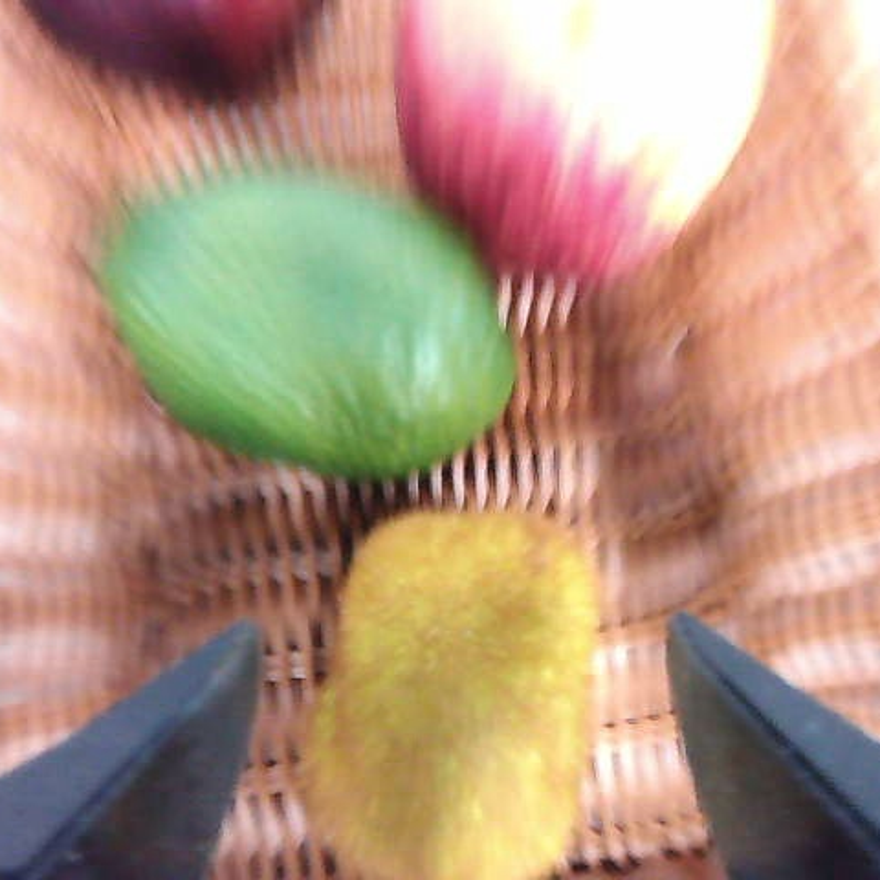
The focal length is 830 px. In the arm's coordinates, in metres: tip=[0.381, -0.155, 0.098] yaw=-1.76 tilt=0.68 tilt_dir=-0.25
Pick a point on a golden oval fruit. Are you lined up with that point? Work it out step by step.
Golden oval fruit: pixel (450, 697)
Spot straight below the gripper: (468, 651)
Gap right in the image ≈ -0.003 m
Gap up in the image ≈ -0.008 m
Image right, in the arm's axes = (cos(yaw), sin(yaw)) = (cos(-1.76), sin(-1.76)) = (-0.188, -0.982)
Image up, in the arm's axes = (-sin(yaw), cos(yaw)) = (0.982, -0.188)
Move = gap right · image right + gap up · image up = -0.003 · (-0.188, -0.982) + (-0.008) · (0.982, -0.188) = (-0.007, 0.004) m
New position = tip + move = (0.381, -0.155) + (-0.007, 0.004) = (0.374, -0.151) m
Length of the move = √((-0.007)² + 0.004²) = 0.008 m
Lined up (within 0.02 m)? 0.008 < 0.02, so yes
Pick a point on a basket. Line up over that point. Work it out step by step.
Basket: pixel (820, 516)
Spot straight below the gripper: (468, 651)
Gap right in the image ≈ 0.074 m
Gap up in the image ≈ 0.028 m
Image right, in the arm's axes = (cos(yaw), sin(yaw)) = (cos(-1.76), sin(-1.76)) = (-0.188, -0.982)
Image up, in the arm's axes = (-sin(yaw), cos(yaw)) = (0.982, -0.188)
Move = gap right · image right + gap up · image up = 0.074 · (-0.188, -0.982) + 0.028 · (0.982, -0.188) = (0.014, -0.078) m
New position = tip + move = (0.381, -0.155) + (0.014, -0.078) = (0.395, -0.233) m
Length of the move = √(0.014² + (-0.078)²) = 0.079 m
Lined up to begin with (within 0.02 m)? 0.079 ≥ 0.02, so no
